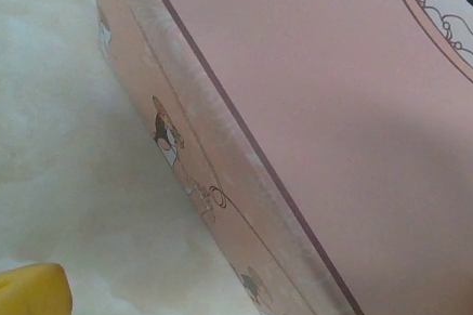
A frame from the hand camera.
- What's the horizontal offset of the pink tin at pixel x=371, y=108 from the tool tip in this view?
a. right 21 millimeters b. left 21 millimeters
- a
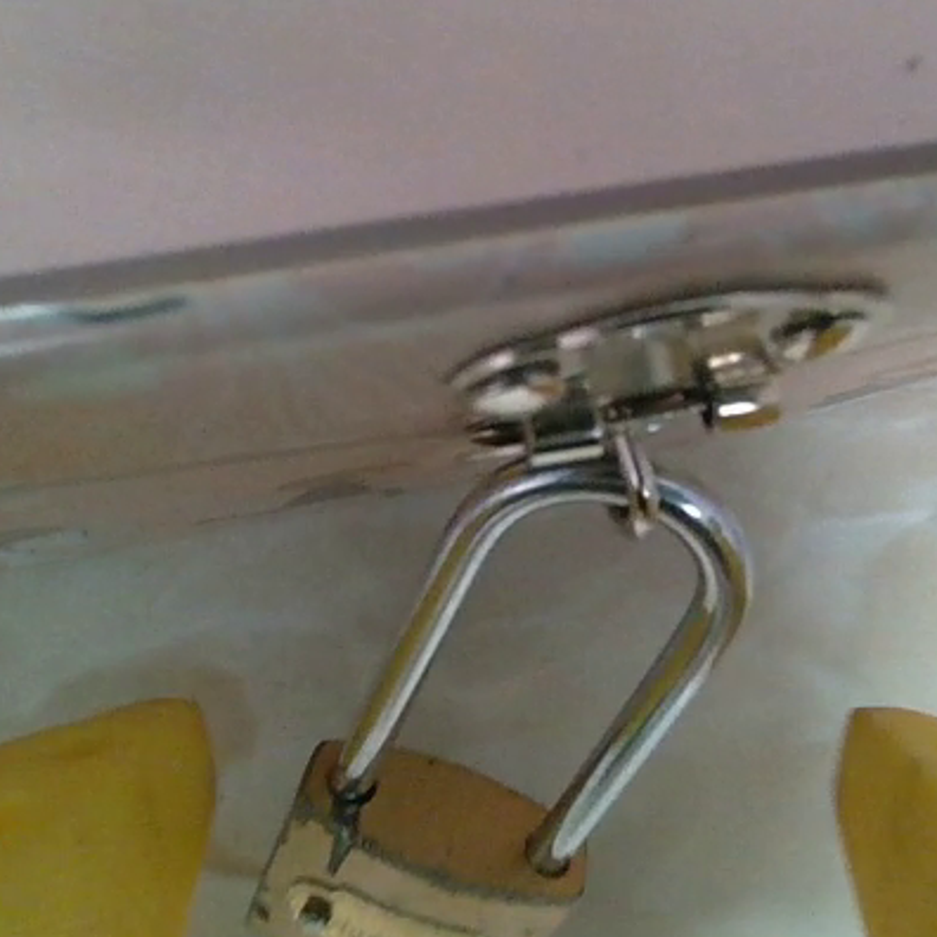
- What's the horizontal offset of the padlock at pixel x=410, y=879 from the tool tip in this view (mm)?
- left 11 millimeters
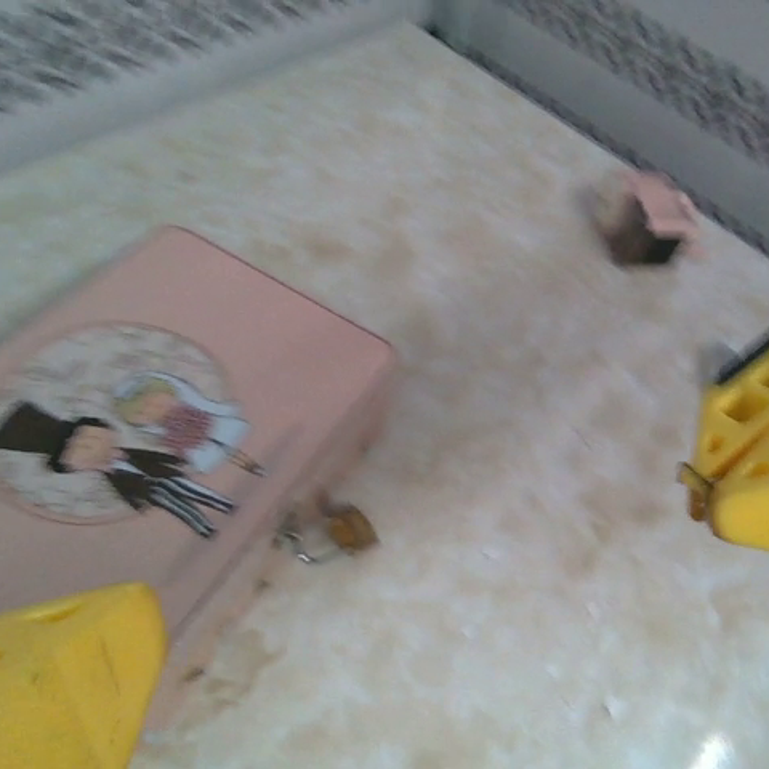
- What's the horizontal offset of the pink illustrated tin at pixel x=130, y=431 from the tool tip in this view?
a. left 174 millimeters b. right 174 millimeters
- a
